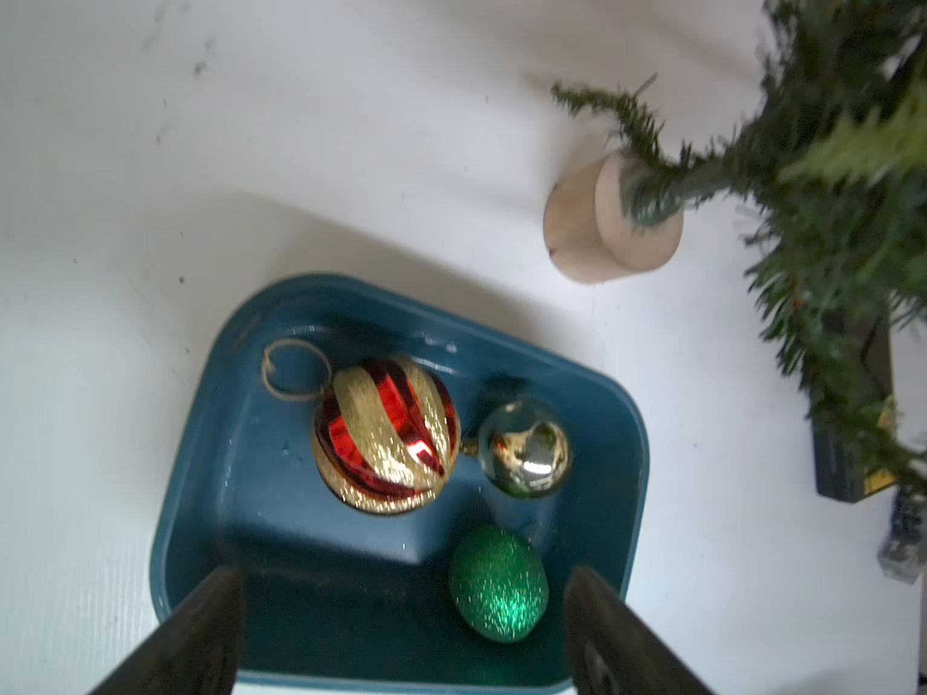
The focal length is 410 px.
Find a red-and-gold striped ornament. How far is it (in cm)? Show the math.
Position in the image: (384, 445)
Opposite edges: (322, 403), (451, 470)
Span in the image = √((451 − 322)² + (470 − 403)²) = 145 px
Physical span ≈ 6.8 cm
Distance from the camera = focal length × physical span / span in the image = 410 × 6.8 / 145 = 19.2 cm
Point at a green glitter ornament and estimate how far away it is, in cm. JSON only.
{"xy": [497, 579], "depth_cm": 22.9}
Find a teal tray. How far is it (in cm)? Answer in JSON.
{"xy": [355, 622], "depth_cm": 21.9}
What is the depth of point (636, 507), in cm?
23.7
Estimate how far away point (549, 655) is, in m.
0.232
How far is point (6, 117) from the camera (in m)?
0.191
